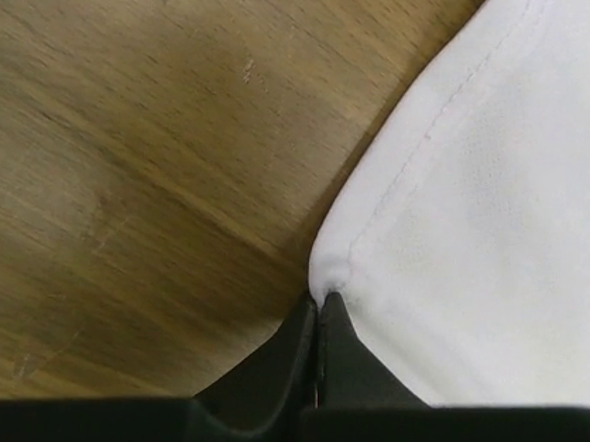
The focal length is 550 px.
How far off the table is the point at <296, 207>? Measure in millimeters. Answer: about 0 mm
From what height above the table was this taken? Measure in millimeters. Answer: about 137 mm
